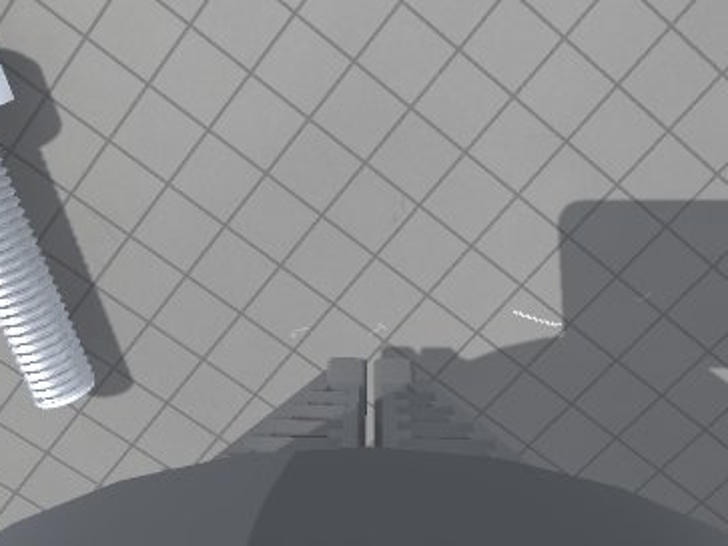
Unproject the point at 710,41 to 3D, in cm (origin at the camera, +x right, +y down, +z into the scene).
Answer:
(5.1, -3.4, 11.9)

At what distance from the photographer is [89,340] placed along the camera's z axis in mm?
137

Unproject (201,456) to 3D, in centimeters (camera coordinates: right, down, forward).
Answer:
(-2.9, 3.3, 14.6)

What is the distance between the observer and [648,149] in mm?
125

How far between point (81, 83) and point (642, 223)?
90 mm

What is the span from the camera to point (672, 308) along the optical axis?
0.135 meters

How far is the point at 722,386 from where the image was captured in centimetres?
14.1

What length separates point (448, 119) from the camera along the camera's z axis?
0.405 feet

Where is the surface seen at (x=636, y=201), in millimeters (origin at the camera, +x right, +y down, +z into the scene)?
(43, -11, 128)

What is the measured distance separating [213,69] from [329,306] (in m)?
0.042

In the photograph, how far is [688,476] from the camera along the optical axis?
0.485 feet

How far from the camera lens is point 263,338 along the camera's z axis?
0.450 ft

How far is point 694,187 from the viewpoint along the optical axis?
0.128 m

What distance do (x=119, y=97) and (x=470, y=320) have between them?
66 millimetres

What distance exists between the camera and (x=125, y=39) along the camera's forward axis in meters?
0.119
